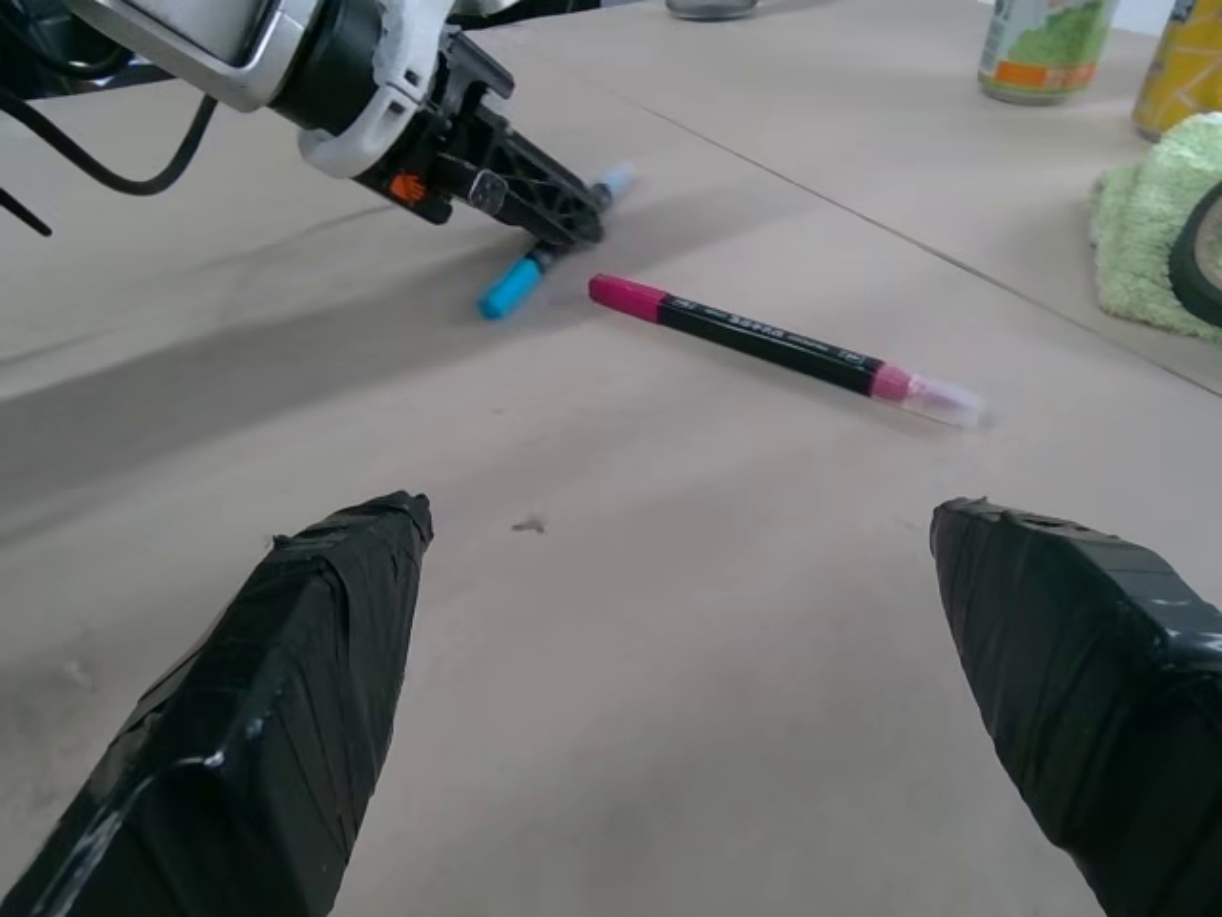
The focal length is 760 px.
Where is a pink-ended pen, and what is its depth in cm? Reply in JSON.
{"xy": [863, 373], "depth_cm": 22.9}
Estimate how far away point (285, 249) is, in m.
0.327
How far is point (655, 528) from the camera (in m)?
0.192
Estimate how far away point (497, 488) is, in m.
0.208
